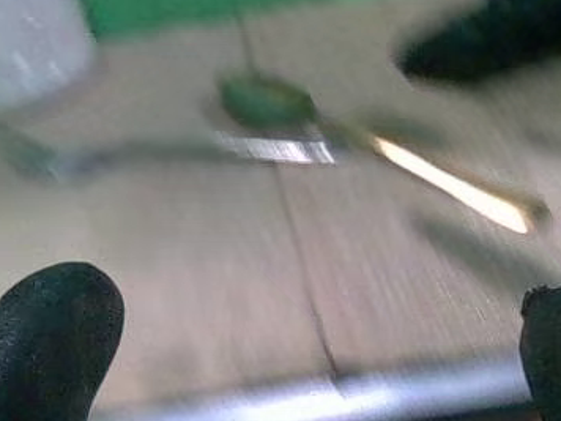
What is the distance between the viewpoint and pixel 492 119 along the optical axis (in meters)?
0.335

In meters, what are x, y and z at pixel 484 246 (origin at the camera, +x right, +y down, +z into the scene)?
(0.085, 0.015, 0.269)

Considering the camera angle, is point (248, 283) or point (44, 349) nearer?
point (44, 349)

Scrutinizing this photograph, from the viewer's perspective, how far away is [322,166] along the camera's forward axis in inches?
12.66

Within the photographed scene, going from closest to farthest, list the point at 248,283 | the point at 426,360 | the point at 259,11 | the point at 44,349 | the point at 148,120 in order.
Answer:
1. the point at 44,349
2. the point at 426,360
3. the point at 248,283
4. the point at 148,120
5. the point at 259,11

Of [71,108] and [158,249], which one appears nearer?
[158,249]

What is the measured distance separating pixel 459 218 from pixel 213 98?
0.559ft

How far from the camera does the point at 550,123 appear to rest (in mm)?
328

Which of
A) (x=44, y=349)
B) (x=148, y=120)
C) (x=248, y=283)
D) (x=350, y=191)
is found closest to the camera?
(x=44, y=349)

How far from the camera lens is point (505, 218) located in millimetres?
279

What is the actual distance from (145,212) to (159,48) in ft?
0.580

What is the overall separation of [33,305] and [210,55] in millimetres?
365

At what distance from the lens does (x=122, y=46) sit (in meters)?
0.453

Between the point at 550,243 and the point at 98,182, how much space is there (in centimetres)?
21.8

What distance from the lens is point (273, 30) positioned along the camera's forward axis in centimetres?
44.4

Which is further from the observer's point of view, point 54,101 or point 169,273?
point 54,101

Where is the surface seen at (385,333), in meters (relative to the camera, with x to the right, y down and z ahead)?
(0.039, 0.046, 0.240)

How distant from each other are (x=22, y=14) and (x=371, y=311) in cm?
26.8

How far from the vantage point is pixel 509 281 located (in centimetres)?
25.3

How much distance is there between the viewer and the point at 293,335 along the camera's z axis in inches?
9.57

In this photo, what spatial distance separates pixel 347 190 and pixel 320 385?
0.108 m

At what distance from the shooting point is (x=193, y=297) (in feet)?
0.863

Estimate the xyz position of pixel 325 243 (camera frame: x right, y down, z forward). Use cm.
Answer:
(1.9, 1.5, 28.0)
